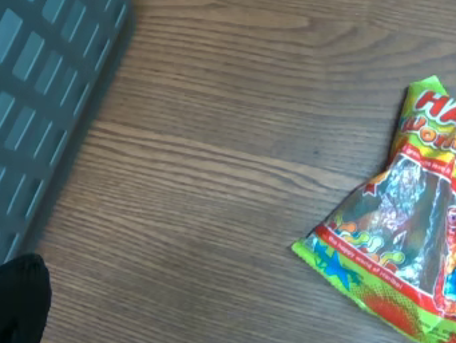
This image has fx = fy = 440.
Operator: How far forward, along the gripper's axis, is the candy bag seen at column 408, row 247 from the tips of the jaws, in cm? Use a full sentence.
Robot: Counting only the direction the gripper points, the candy bag is ahead of the jaw tips by 13.6 cm.
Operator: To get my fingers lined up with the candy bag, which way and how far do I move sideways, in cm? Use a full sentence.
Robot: The left-right offset of the candy bag with respect to the end effector is 8.4 cm to the right.
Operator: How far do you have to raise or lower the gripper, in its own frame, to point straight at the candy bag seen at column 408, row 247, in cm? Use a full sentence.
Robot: For the arm to point straight at the candy bag seen at column 408, row 247, its up/down shift in the gripper's own frame is 11.2 cm down.
